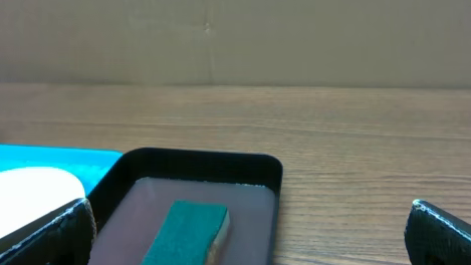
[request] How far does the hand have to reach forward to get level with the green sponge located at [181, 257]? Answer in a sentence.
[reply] In the pointing direction, the distance still to close between the jaws and the green sponge located at [181, 257] is 4.3 in.
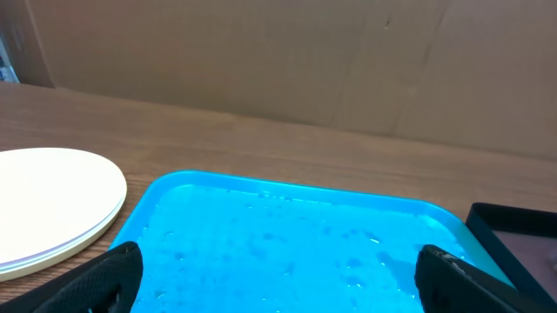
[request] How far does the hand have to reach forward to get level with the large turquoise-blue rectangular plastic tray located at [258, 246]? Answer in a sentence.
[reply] In the pointing direction, the distance still to close between the jaws and the large turquoise-blue rectangular plastic tray located at [258, 246] is 6.2 in.
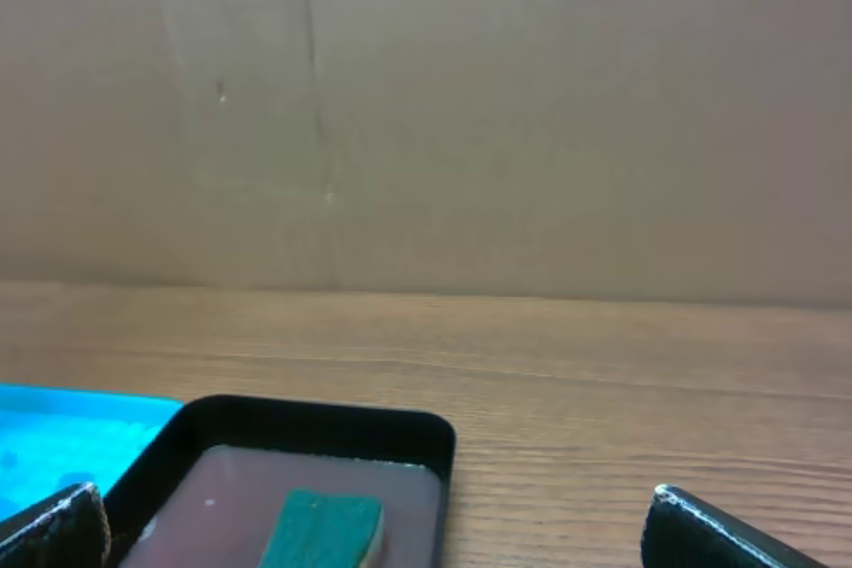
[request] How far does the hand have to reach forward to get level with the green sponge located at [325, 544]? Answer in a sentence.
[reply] In the pointing direction, the distance still to close between the jaws and the green sponge located at [325, 544] is 5.2 in.
